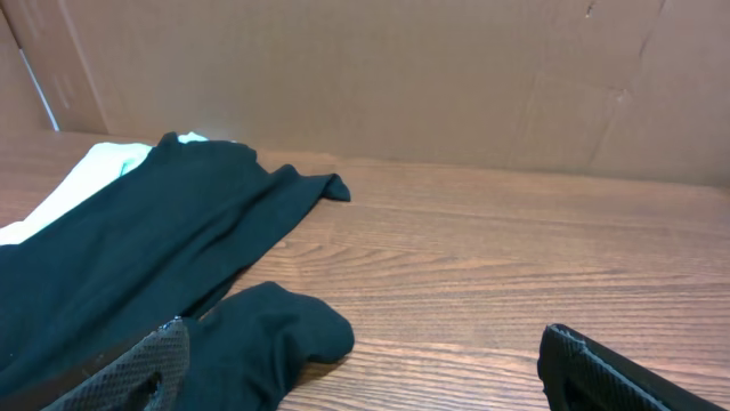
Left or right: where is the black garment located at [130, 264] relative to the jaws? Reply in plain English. Left!
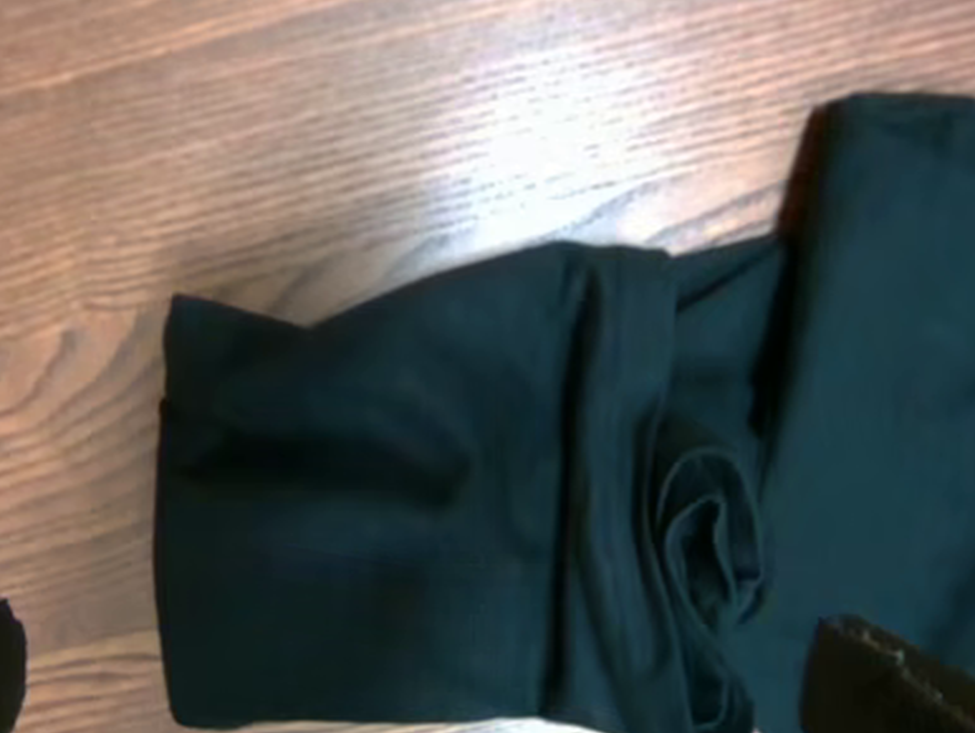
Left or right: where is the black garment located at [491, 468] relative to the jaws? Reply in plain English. Right!
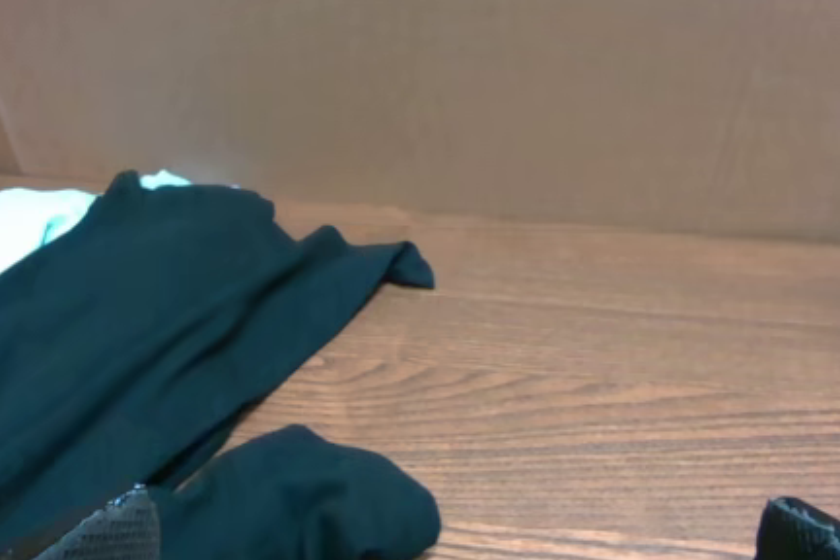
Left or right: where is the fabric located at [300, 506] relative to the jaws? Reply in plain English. Left!
